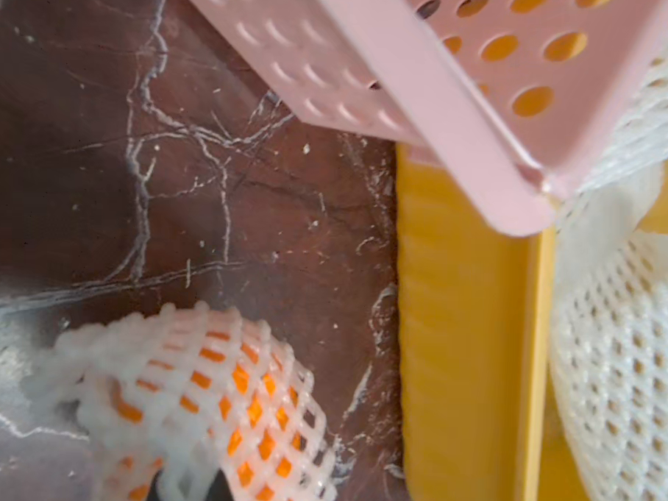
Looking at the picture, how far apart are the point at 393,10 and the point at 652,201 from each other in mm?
243

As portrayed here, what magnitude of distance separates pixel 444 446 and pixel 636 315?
0.273 ft

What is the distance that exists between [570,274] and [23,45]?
0.213 meters

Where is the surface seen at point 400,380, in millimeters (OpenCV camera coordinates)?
(26, 54, 245)

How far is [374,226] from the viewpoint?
209mm

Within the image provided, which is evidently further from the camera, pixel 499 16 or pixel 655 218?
pixel 655 218

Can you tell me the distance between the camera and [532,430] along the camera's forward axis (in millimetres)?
177

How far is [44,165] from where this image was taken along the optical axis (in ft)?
0.389

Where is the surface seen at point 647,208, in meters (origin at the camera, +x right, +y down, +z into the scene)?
(0.136, -0.020, 0.280)

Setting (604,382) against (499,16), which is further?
(604,382)

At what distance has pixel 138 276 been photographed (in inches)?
5.76

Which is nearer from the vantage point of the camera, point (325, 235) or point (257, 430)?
point (257, 430)

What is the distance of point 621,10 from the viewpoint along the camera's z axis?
0.129 m

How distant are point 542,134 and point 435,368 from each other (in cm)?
11.2

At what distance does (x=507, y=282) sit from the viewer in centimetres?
17.0

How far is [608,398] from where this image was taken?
0.230 m

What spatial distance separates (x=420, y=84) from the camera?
8.4cm

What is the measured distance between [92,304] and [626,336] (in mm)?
194

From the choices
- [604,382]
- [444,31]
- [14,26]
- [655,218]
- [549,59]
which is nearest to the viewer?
[14,26]

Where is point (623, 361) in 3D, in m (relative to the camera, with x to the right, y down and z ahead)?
(0.100, 0.037, 0.225)

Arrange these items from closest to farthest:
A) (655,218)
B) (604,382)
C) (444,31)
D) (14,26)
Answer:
1. (14,26)
2. (444,31)
3. (604,382)
4. (655,218)

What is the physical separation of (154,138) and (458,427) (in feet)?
0.497

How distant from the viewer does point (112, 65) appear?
0.408ft
